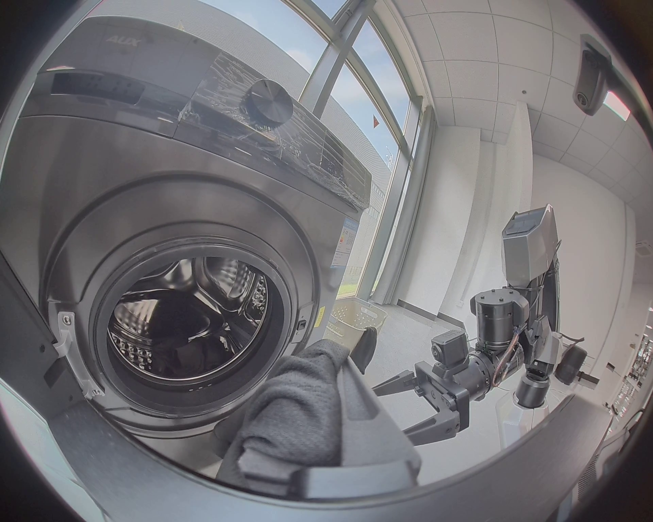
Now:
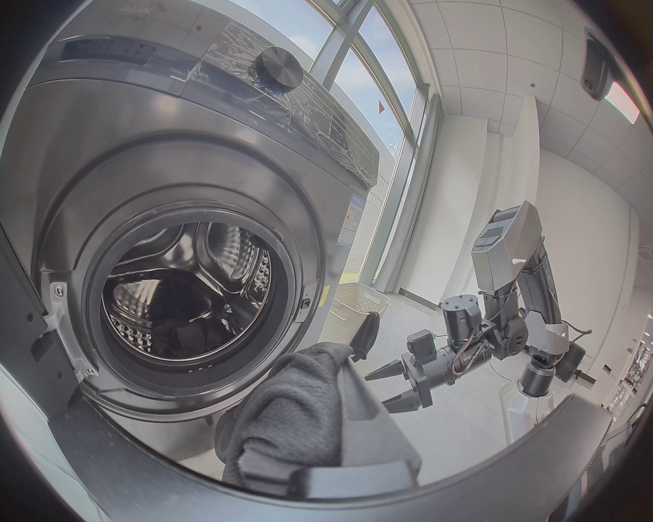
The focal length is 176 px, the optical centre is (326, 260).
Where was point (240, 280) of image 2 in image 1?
[238, 299]
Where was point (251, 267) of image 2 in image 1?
[249, 286]
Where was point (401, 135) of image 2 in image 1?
[396, 147]
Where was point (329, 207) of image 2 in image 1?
[322, 233]
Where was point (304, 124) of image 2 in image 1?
[295, 157]
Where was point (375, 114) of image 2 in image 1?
[370, 127]
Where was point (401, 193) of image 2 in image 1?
[396, 205]
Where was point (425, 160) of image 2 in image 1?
[420, 172]
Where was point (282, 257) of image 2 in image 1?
[277, 284]
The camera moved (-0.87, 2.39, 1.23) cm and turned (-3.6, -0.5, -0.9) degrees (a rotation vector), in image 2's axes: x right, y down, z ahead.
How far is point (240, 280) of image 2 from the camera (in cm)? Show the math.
In image 1: (238, 299)
Lens distortion: too large to triangulate
Estimated depth ~ 55.9 cm
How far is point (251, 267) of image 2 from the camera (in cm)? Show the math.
In image 1: (249, 286)
Lens distortion: small
Without the rotation = (249, 286) rotated by (3.6, 0.5, 0.9) degrees = (251, 274)
Parallax in y = 274 - 267 = 7 px, too small to triangulate
Estimated depth ~ 57.1 cm
